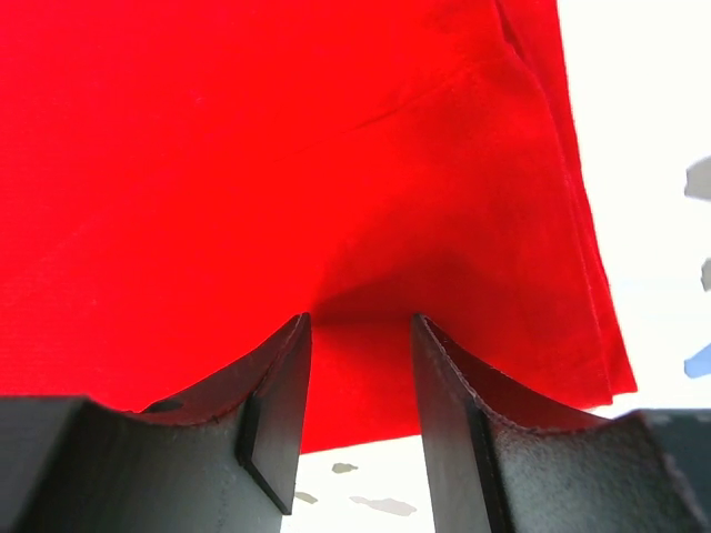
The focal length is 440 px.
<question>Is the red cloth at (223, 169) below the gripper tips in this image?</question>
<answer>Nope</answer>
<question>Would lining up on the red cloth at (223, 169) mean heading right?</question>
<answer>Nope</answer>
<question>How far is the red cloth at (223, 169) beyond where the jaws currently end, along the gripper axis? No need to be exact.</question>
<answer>4 cm</answer>
